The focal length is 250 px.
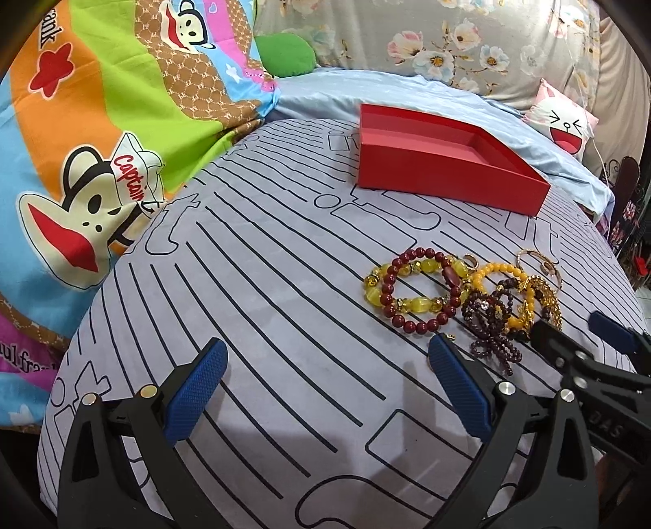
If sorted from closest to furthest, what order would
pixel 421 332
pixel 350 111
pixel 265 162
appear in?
pixel 421 332
pixel 265 162
pixel 350 111

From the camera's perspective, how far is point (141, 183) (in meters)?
0.249

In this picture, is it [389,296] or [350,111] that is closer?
[389,296]

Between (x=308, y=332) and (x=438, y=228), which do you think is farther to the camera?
(x=438, y=228)

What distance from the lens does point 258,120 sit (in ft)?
1.505

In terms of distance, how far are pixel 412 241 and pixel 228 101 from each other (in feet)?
1.586

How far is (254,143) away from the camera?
35.4cm

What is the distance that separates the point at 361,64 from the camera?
0.972 meters

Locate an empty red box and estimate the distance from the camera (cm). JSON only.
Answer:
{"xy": [443, 163], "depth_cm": 20.8}

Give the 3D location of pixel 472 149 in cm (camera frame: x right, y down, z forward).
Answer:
(28.0, -22.0, 38.1)

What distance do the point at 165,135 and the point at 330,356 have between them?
0.361m

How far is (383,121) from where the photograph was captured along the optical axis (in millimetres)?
384

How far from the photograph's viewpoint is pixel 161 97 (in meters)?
0.272

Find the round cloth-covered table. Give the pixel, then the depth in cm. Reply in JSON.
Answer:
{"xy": [265, 263], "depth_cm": 17.8}

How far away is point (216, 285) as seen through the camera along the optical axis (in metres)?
0.163

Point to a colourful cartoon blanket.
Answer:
[81, 141]

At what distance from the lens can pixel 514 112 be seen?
83.8cm

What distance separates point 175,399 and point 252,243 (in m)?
0.143

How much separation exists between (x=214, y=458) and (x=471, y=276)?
0.202 metres

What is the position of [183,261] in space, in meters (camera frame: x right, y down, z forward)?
(-0.113, -0.002, 0.176)
